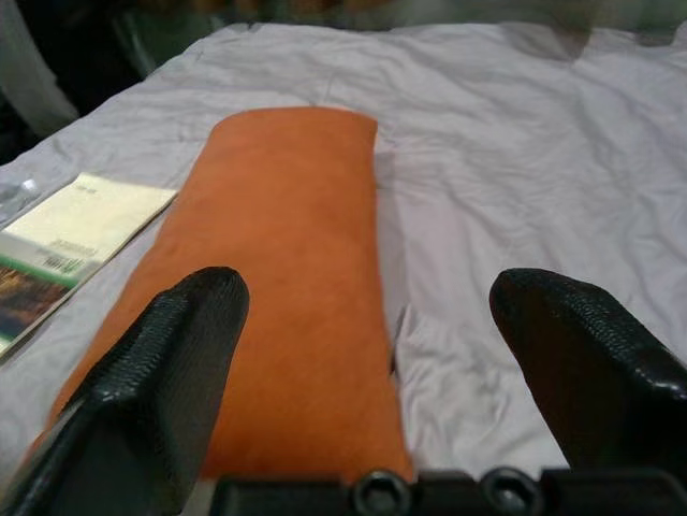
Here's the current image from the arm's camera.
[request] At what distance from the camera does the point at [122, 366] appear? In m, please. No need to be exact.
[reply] The camera is 0.06 m from the point at [122, 366].
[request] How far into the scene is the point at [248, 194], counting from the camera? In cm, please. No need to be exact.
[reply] The point at [248, 194] sits about 41 cm away.
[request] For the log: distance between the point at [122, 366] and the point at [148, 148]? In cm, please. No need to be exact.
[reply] My estimate is 73 cm.
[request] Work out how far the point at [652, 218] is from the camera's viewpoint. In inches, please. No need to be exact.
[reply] 18 in, roughly.
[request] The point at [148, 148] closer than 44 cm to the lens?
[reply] No.
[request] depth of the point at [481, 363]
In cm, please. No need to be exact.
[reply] I'd estimate 33 cm.
